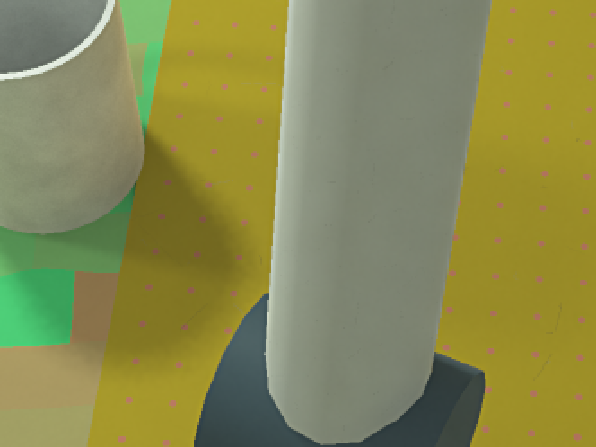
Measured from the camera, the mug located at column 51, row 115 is 79.6 cm away.
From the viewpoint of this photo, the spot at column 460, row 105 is 50.2 cm away.
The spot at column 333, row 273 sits 53.6 cm from the camera.
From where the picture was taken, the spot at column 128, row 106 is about 84.0 cm away.
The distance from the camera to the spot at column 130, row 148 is 85.7 cm.
